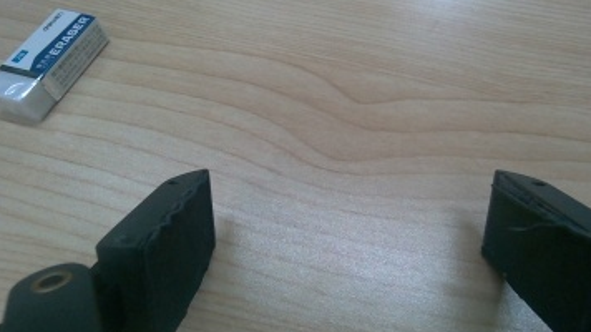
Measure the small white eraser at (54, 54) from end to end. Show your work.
Actual size ≈ 4.4 cm
Opposite edges: (6, 110), (89, 15)
Size in the image = sqrt((89 - 6)^2 + (110 - 15)^2) = 126 px
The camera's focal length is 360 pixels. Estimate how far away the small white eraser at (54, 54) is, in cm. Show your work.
Distance from the camera = focal length * actual size / size in the image = 360 * 4.4 / 126 = 12.6 cm
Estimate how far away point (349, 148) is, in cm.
11.9
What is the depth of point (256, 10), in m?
0.15
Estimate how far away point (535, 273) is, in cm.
7.2
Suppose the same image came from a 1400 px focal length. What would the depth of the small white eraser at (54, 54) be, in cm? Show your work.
Distance from the camera = focal length * actual size / size in the image = 1400 * 4.4 / 126 = 48.9 cm
